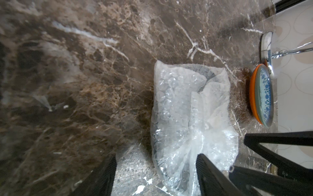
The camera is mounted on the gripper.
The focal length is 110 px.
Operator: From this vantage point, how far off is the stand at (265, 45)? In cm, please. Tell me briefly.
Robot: About 33.0 centimetres from the camera.
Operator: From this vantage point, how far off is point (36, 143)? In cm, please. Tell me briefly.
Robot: About 7.6 centimetres from the camera.
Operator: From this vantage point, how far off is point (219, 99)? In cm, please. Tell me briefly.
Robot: About 15.5 centimetres from the camera.
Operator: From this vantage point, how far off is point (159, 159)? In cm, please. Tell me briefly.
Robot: About 10.5 centimetres from the camera.
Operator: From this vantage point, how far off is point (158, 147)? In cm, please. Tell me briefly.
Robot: About 10.5 centimetres from the camera.
